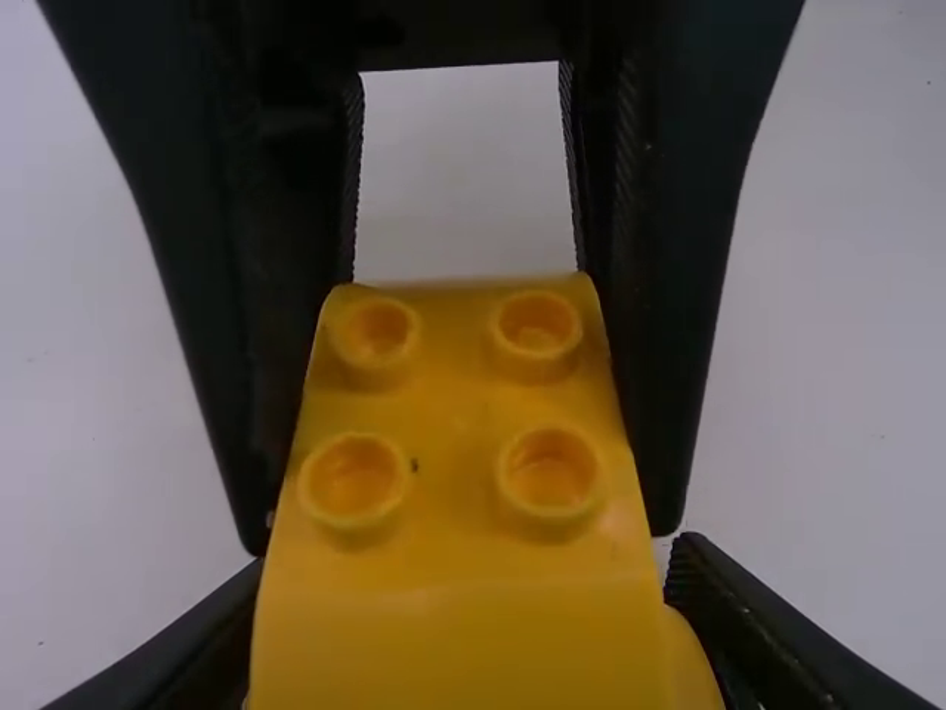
Operator: Estimate how far from the lens the toy car near (460, 636) is. Give it in cm.
Robot: 4.7 centimetres.
